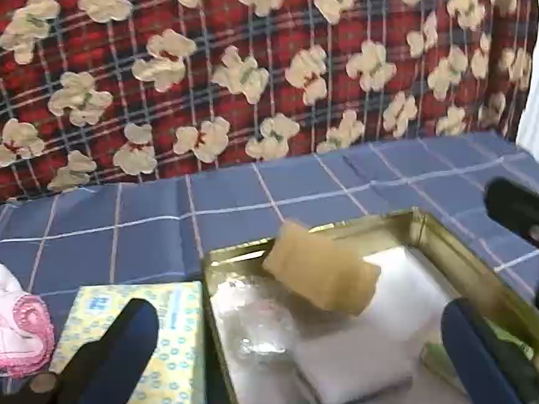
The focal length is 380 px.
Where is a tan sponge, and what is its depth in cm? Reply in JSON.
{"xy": [322, 274], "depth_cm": 23.8}
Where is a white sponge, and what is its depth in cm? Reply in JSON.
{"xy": [353, 365], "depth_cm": 19.8}
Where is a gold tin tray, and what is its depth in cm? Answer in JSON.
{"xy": [467, 259], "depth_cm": 27.4}
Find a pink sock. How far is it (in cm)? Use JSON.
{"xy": [10, 321], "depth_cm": 20.7}
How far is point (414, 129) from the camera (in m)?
0.589
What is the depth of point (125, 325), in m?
0.092
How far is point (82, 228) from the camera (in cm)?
37.5
